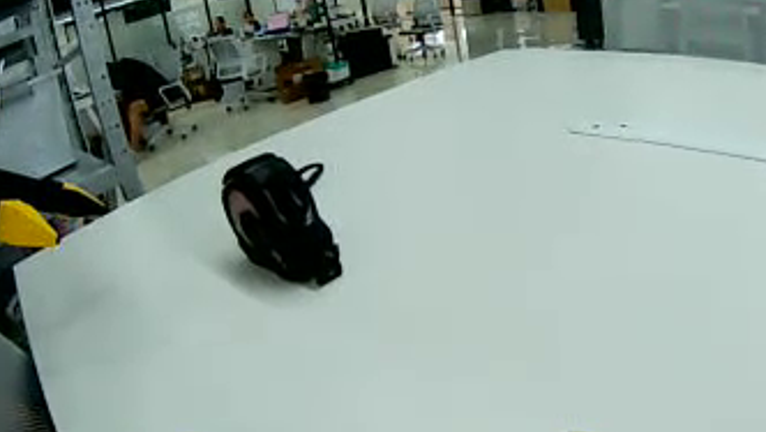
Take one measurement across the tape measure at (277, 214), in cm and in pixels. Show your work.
True span ≈ 9.5 cm
Opposite edges: (265, 152), (291, 279)
Span in the image = √((291 - 265)² + (279 - 152)²) = 130 px
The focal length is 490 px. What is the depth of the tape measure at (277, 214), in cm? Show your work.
Distance from the camera = focal length · true span / span in the image = 490 · 9.5 / 130 = 35.8 cm
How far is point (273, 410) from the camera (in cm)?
23.9
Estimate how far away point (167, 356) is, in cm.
29.2
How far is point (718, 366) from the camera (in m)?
0.20
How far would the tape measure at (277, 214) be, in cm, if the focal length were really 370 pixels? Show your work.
Distance from the camera = focal length · true span / span in the image = 370 · 9.5 / 130 = 27.0 cm
